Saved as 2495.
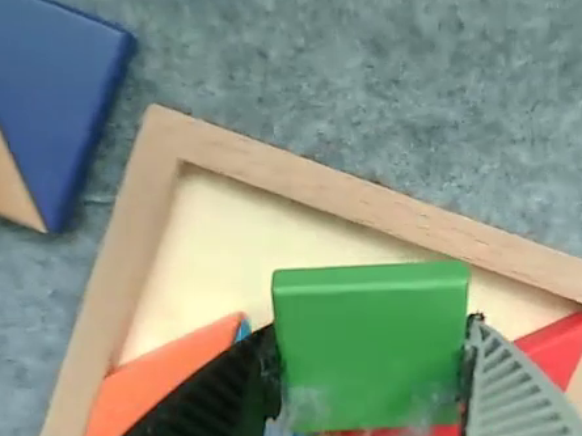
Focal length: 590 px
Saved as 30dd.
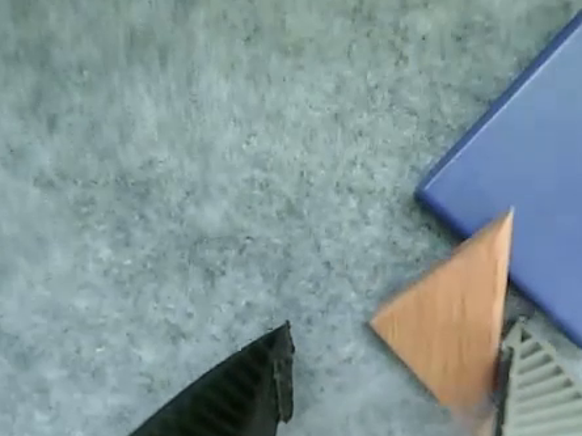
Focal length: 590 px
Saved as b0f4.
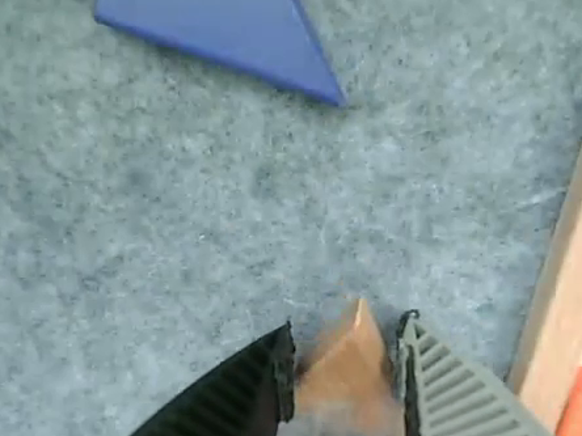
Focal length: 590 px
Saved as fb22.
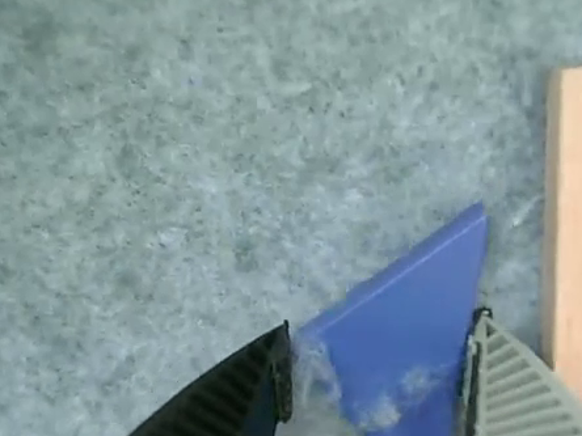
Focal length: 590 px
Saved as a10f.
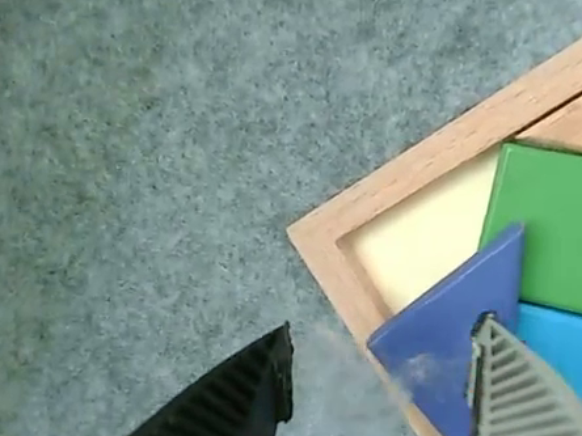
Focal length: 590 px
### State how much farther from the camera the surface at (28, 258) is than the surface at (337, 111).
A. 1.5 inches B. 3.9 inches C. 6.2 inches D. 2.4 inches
A

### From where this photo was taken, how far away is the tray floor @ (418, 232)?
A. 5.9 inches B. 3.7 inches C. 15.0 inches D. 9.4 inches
A

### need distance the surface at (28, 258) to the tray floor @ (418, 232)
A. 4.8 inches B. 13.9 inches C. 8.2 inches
A

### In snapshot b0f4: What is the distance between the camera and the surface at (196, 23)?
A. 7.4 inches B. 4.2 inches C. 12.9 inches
B

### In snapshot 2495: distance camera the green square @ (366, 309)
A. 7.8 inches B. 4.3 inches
B

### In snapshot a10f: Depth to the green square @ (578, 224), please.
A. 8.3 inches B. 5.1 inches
B

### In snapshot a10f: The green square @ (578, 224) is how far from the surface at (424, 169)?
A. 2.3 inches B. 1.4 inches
B

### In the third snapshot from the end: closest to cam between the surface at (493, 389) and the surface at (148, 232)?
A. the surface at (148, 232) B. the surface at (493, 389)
B

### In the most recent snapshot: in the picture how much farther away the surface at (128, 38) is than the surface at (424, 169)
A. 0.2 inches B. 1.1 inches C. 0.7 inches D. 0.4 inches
B

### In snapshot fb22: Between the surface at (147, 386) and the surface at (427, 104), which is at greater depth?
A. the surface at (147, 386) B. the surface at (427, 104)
A

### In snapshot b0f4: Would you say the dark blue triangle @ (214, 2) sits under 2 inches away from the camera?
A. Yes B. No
B

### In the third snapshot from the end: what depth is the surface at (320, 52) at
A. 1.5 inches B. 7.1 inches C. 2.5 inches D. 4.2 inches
D

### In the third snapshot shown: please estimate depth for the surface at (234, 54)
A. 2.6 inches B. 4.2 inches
B

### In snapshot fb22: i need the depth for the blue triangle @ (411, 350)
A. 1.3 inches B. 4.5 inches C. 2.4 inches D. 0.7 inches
B

